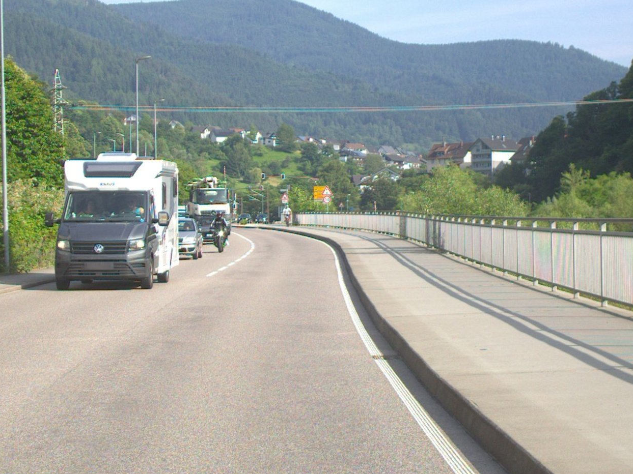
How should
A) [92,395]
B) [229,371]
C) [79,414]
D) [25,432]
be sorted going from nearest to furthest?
[25,432] < [79,414] < [92,395] < [229,371]

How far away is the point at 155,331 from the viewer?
2290cm

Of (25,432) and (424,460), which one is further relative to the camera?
(25,432)

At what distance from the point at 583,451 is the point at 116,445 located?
331 centimetres

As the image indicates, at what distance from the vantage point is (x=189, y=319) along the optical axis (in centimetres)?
2542

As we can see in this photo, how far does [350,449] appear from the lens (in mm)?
11778

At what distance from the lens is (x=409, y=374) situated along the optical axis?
17.3 metres

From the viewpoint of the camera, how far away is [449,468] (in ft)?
35.6

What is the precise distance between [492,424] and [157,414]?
9.42 ft

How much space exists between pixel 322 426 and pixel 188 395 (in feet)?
6.98

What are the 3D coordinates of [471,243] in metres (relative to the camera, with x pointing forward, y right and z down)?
(49.19, 4.37, 0.20)

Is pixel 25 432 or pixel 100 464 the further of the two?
pixel 25 432

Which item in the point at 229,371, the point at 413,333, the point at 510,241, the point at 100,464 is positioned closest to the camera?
the point at 100,464

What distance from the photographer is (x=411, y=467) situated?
35.9 ft

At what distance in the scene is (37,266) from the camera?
42.9 meters

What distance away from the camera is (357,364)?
60.5ft

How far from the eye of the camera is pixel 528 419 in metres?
11.8

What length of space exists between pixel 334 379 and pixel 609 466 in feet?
24.0

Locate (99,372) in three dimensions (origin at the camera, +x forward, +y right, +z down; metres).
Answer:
(17.05, -2.13, 1.32)

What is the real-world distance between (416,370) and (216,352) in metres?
2.74

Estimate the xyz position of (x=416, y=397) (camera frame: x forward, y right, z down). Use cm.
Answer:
(1506, 86, 138)

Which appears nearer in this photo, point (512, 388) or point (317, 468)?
point (317, 468)

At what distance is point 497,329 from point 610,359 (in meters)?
4.45
